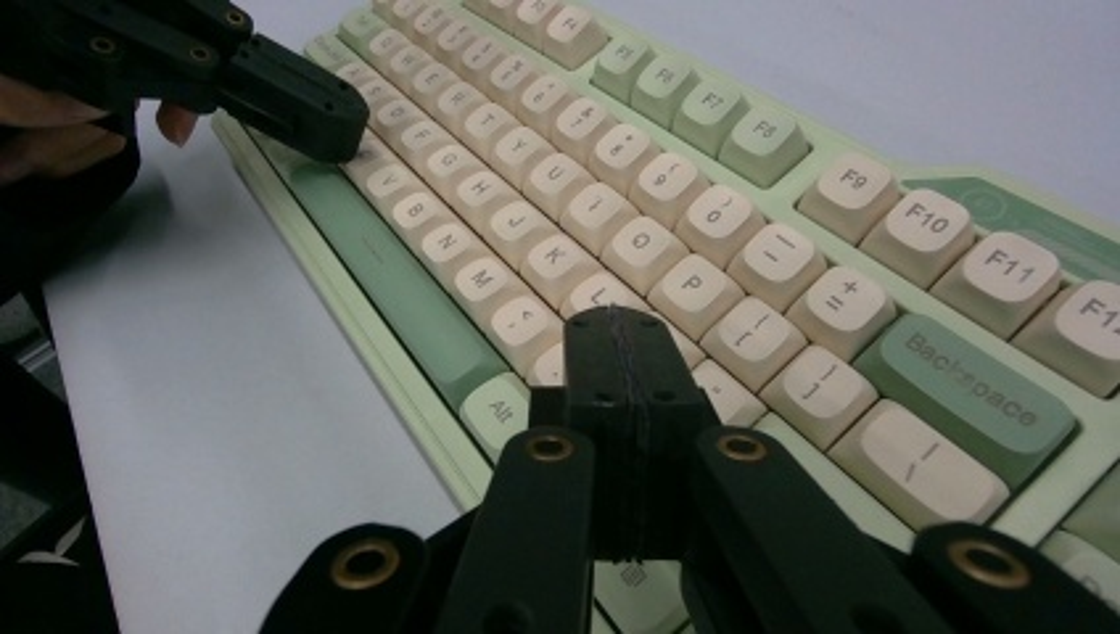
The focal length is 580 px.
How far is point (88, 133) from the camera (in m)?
0.211
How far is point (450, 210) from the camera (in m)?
0.182
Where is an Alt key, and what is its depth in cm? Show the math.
Location: (505, 397)
Edge pixels: (473, 437), (523, 387)
Size in pixels = sqrt((523 - 473)^2 + (437 - 387)^2) = 71 px
Physical size: about 1.7 cm
Depth = focal length * physical size / size in pixels = 580 * 1.7 / 71 = 13.9 cm
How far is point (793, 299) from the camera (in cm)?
13.7
